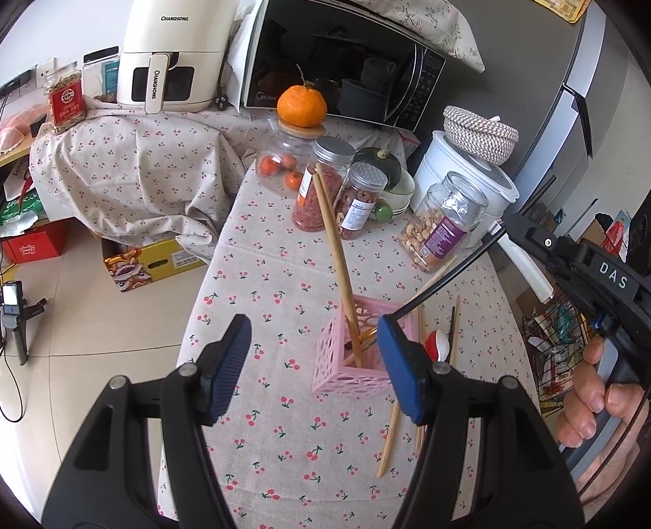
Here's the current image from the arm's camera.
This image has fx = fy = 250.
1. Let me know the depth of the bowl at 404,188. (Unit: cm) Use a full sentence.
In camera coordinates, the bowl at 404,188 has a depth of 46.6 centimeters.
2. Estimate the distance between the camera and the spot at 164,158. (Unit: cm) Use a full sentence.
From the viewpoint of this photo, the spot at 164,158 is 38.8 centimeters away.
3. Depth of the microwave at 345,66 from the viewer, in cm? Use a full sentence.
Seen from the camera, the microwave at 345,66 lies at a depth of 39.3 centimeters.
